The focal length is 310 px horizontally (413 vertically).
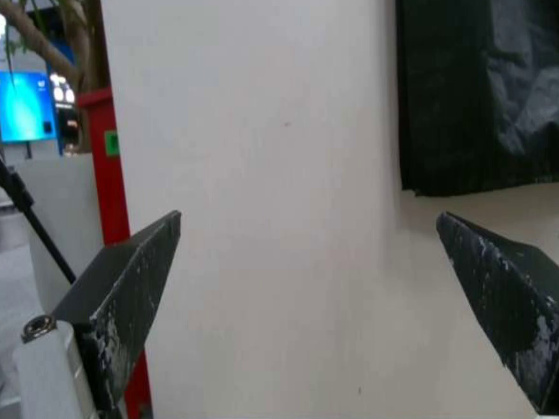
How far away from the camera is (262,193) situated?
1.542 feet

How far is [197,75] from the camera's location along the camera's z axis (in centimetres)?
46.4

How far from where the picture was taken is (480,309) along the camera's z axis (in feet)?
0.32

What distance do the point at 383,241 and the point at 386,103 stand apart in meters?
0.15

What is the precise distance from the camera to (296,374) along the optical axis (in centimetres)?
50.3

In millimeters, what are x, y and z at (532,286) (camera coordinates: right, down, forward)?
(63, 14, 76)

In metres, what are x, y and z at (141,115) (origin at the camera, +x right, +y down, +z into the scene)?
(-0.219, -0.112, 0.490)

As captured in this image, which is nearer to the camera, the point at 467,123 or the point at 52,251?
the point at 467,123

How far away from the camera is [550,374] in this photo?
0.07 meters

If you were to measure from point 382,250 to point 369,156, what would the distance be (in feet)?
0.35

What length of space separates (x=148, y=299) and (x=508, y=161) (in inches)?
15.47

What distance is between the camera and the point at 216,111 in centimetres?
46.6

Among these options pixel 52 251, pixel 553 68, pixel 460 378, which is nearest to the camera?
pixel 553 68

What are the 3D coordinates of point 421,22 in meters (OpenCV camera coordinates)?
(0.169, -0.167, 0.366)

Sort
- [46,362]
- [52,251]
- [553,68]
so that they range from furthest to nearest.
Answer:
[52,251]
[553,68]
[46,362]

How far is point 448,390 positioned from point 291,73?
0.43m

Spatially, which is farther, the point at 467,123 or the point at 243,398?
the point at 243,398

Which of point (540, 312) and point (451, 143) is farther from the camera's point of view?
point (451, 143)

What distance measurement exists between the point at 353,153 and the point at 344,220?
7.5 centimetres

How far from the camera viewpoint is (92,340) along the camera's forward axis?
0.233ft

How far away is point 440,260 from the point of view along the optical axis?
17.39 inches

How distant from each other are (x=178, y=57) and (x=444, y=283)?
0.47 metres

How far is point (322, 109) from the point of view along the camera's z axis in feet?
1.44
